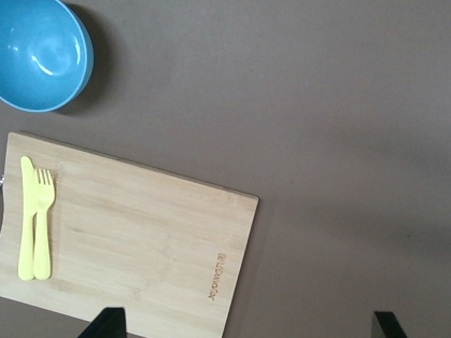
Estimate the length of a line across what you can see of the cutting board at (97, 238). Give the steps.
Physical size ≈ 32.6 cm
Opposite edges: (3, 212), (237, 277)
Apparent size = √((237 - 3)² + (277 - 212)²) = 243 px
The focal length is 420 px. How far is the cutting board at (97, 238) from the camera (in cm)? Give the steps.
Distance from the camera = focal length · physical size / apparent size = 420 · 32.6 / 243 = 56.3 cm
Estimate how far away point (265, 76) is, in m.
0.51
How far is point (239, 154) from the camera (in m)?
0.53
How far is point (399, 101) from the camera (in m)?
0.51
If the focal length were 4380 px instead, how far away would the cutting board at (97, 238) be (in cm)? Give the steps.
Distance from the camera = focal length · physical size / apparent size = 4380 · 32.6 / 243 = 587.6 cm
